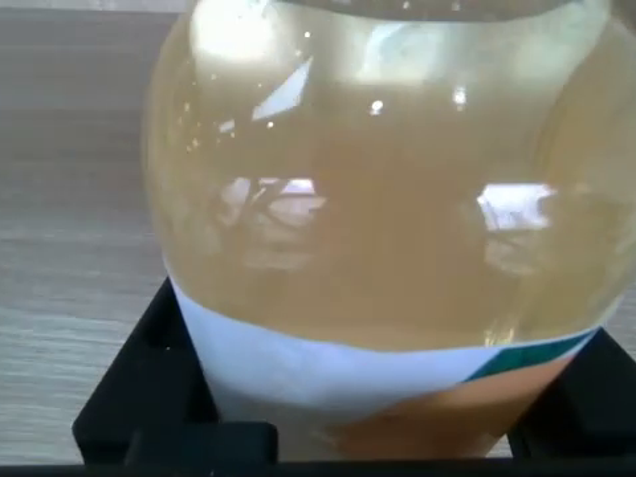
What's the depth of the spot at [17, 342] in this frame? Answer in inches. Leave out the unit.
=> 8.3
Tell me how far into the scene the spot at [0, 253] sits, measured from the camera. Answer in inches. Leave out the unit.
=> 9.0
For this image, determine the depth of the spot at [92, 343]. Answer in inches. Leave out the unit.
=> 8.5
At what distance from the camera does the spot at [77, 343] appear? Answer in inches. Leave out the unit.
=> 8.4
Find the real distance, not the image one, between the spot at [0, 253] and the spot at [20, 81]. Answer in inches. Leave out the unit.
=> 4.9
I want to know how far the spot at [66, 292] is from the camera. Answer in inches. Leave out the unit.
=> 8.8
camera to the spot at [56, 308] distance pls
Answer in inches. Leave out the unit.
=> 8.7
